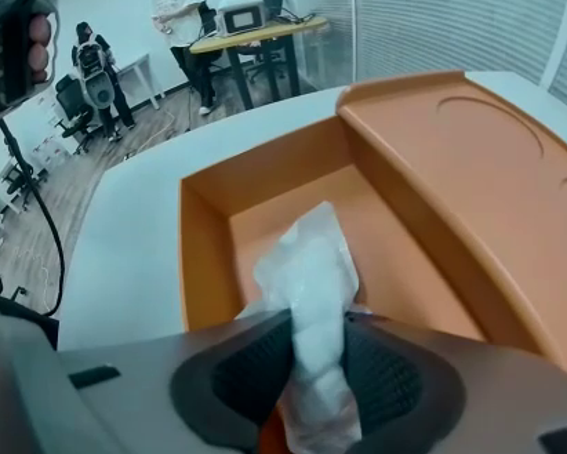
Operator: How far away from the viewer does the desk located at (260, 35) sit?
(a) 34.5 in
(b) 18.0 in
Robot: (a) 34.5 in
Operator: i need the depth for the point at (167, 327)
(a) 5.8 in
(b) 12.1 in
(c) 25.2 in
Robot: (a) 5.8 in
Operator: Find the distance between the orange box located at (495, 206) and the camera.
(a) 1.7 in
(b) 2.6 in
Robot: (b) 2.6 in
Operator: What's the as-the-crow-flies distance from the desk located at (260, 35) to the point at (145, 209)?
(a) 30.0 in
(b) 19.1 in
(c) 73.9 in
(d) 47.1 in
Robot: (d) 47.1 in
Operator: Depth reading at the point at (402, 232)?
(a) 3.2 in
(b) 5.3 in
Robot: (b) 5.3 in
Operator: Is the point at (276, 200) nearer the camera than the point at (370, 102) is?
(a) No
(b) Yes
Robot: (a) No
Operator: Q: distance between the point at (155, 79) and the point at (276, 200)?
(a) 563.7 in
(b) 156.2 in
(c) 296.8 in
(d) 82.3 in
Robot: (b) 156.2 in
